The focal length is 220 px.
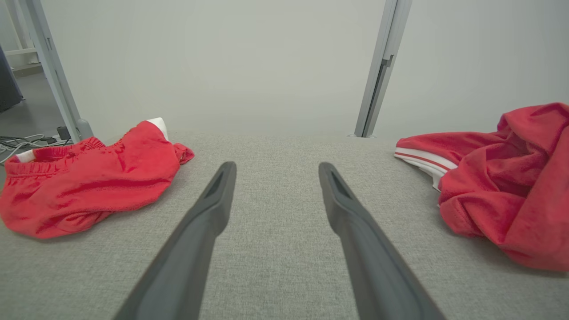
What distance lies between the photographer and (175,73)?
0.670m

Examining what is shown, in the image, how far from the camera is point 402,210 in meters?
0.252

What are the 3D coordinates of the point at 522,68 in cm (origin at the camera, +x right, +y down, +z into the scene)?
(72.5, -26.1, 62.1)

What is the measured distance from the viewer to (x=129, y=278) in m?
0.176

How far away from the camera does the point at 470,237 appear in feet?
0.730

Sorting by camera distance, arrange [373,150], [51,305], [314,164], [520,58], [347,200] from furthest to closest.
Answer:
[520,58], [373,150], [314,164], [51,305], [347,200]

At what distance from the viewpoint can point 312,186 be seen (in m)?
0.286

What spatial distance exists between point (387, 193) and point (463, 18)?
0.625m

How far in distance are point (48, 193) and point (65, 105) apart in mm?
790

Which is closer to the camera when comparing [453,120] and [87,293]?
[87,293]

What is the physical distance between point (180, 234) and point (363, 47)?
69.4cm

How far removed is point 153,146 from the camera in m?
0.267

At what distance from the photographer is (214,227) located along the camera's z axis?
7.7 centimetres

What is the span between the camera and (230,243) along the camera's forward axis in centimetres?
20.9

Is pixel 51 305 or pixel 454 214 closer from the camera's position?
pixel 51 305

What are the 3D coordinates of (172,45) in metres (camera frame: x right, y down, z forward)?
(-0.327, -0.319, 0.628)

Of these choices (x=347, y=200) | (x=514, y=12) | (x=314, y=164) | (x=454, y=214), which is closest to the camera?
(x=347, y=200)

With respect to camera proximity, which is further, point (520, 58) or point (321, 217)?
point (520, 58)

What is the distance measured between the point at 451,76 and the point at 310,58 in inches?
17.22

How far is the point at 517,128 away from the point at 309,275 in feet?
0.815

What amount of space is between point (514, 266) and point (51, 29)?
1118 millimetres

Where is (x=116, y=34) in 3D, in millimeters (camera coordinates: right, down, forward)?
(-491, -349, 615)

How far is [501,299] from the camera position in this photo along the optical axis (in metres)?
0.173
